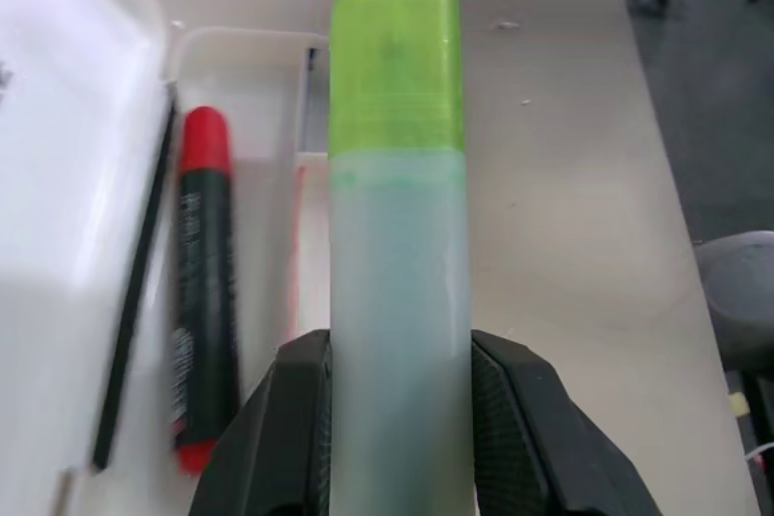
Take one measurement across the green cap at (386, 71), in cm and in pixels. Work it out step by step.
Actual size ≈ 2.3 cm
Opposite edges: (330, 74), (460, 68)
Size in pixels = √((460 − 330)² + (74 − 68)²) = 130 px
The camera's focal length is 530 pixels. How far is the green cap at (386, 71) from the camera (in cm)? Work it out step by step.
Distance = focal length × actual size ÷ size in pixels = 530 × 2.3 ÷ 130 = 9.4 cm
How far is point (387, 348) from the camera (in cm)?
8.5
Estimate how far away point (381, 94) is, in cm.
9.1
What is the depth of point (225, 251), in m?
0.16
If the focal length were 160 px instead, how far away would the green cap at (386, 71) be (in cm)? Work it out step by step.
Distance = focal length × actual size ÷ size in pixels = 160 × 2.3 ÷ 130 = 2.8 cm
